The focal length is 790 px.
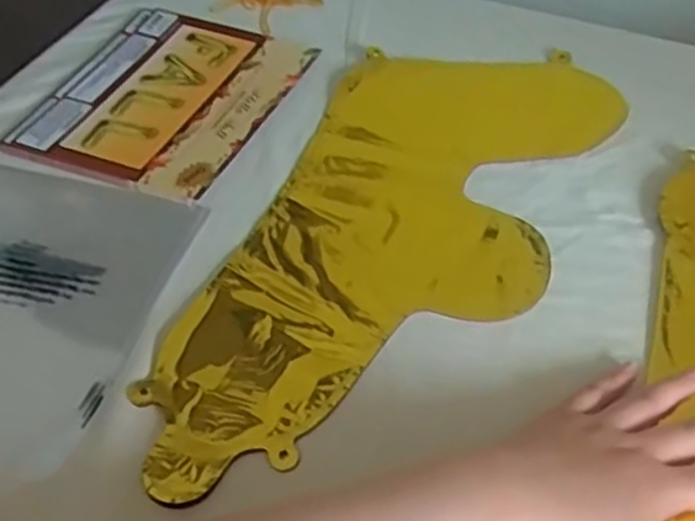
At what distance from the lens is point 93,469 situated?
1.426 feet

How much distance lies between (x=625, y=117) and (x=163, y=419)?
397 mm

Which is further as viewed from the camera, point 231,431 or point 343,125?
point 343,125

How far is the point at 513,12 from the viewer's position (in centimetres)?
72.3

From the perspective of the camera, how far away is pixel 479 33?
0.712 m

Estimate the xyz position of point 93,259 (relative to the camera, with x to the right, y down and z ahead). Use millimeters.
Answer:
(-168, -1, 538)

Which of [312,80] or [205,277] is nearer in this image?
[205,277]

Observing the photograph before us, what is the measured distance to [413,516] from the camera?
0.348 meters

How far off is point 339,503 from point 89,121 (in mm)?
398

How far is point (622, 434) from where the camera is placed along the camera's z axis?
1.310 ft

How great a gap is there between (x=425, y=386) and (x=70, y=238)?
26.4 cm

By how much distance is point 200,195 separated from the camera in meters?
0.565

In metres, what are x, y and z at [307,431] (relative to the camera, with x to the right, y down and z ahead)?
(-0.022, 0.095, 0.441)

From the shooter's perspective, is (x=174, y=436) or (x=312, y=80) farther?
(x=312, y=80)

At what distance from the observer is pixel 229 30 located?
27.88 inches

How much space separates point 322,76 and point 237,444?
0.329 m

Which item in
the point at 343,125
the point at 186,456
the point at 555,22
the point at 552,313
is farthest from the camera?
the point at 555,22

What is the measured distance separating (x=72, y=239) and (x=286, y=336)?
0.568 feet

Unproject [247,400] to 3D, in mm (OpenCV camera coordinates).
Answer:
(-57, 80, 457)

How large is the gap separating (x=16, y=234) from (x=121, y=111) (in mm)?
133

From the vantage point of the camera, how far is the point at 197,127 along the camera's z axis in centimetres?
61.6

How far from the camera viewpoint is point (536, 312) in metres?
0.486

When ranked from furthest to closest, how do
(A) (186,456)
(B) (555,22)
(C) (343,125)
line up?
(B) (555,22) → (C) (343,125) → (A) (186,456)
